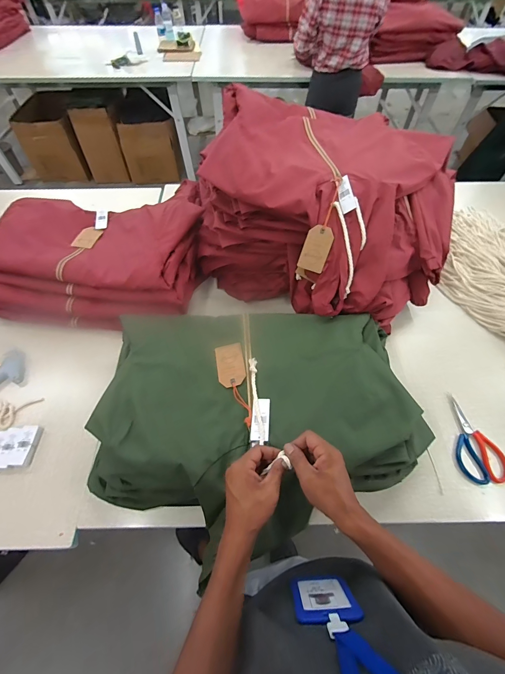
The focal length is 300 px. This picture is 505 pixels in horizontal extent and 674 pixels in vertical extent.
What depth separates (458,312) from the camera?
0.878m

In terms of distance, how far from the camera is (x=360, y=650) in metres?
0.247

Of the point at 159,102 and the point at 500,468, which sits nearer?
the point at 500,468

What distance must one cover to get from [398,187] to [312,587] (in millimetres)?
748

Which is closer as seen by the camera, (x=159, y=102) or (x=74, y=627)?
(x=74, y=627)

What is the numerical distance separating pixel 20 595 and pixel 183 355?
1.315 meters

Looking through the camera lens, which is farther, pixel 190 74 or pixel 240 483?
pixel 190 74

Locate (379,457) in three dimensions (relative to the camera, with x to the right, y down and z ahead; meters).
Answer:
(0.231, 0.220, 0.547)

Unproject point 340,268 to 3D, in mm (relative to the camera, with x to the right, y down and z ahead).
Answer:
(198, -154, 678)

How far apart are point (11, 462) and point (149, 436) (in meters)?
0.342

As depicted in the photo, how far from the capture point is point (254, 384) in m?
0.612

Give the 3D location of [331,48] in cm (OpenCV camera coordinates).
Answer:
(41.0, -150.0, 156.4)

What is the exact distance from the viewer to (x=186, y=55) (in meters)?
2.013

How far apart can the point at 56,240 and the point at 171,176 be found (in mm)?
1867

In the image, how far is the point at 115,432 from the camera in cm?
54.4

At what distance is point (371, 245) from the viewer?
0.656m

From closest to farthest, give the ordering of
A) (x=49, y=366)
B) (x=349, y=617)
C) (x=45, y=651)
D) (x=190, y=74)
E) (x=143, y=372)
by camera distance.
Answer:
(x=349, y=617) → (x=143, y=372) → (x=49, y=366) → (x=45, y=651) → (x=190, y=74)

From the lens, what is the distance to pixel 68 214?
86.4cm

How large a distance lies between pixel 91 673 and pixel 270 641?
1.221 meters

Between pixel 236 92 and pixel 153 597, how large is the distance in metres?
1.608

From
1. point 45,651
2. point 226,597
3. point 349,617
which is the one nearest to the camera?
point 349,617

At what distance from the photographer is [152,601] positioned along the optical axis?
1.092 meters

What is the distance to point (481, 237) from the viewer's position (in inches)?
39.77
